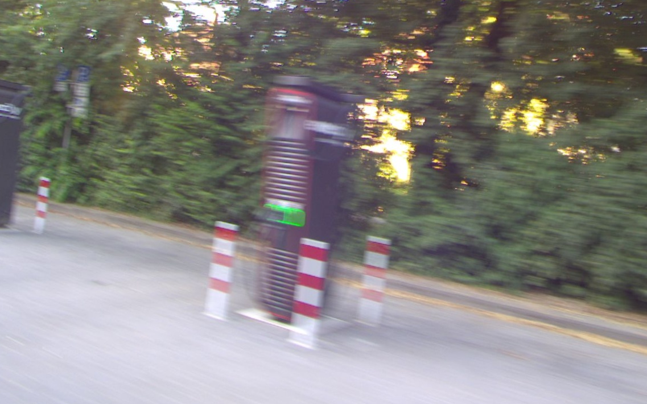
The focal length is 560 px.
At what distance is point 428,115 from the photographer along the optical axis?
422 inches

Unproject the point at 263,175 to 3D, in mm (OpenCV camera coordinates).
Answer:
(-1141, -488, 10720)

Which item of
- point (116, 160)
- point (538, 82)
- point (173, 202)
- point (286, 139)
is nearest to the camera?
point (286, 139)

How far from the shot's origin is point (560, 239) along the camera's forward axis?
25.3ft

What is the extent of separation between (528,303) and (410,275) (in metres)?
1.91

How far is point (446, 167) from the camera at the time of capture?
10808mm

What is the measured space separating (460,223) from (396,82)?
265cm

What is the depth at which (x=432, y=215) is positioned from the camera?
348 inches

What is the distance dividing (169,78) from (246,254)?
383cm

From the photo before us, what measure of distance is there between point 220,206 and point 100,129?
166 inches

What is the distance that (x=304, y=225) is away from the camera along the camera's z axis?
216 inches

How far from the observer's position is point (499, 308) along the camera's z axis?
732 centimetres

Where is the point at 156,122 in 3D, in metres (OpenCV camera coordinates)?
(-3.56, -1.63, 12.11)

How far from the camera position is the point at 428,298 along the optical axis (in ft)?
25.5

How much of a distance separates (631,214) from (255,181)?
21.0 ft

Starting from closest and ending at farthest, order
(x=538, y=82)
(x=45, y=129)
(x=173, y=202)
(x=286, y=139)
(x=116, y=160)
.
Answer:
(x=286, y=139) < (x=538, y=82) < (x=173, y=202) < (x=116, y=160) < (x=45, y=129)

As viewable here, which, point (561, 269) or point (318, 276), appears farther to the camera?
point (561, 269)

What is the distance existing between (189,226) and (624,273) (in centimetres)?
803

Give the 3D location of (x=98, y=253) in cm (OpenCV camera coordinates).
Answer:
(-327, 72, 829)

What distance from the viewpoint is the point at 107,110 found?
13.6 m

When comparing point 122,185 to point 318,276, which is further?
point 122,185

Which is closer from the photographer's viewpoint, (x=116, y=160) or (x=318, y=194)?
(x=318, y=194)

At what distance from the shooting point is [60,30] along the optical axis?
1238 centimetres
